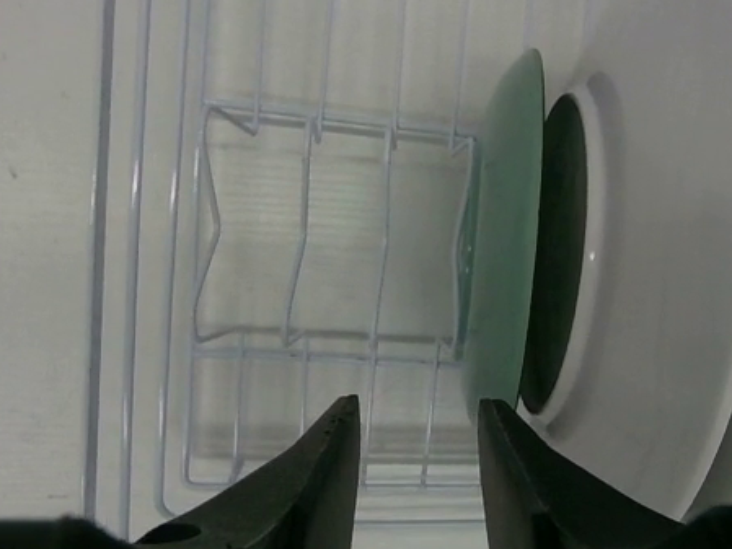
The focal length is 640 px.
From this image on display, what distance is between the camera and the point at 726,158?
0.135 metres

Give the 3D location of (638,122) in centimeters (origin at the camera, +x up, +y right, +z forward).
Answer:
(4.0, 7.1, 16.4)

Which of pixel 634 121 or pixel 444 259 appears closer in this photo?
pixel 634 121

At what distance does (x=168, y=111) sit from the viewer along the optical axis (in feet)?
0.980

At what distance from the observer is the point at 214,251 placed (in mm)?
303

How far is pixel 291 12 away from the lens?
0.304m

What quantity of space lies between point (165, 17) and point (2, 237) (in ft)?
0.391

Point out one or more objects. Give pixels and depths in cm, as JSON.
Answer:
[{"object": "dark green plate", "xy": [502, 228], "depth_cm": 18.2}]

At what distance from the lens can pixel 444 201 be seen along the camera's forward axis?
0.316 m

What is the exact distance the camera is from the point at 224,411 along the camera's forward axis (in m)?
0.307

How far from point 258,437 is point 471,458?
0.108m

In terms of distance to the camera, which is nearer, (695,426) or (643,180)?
(695,426)

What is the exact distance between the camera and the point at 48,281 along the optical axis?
295 millimetres

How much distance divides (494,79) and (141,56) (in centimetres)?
16.3

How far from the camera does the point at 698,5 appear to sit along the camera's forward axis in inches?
6.10

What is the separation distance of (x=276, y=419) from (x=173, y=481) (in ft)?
0.181

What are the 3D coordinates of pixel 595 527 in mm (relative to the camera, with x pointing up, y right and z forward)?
(-30, 27, 71)

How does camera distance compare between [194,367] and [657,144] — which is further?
[194,367]
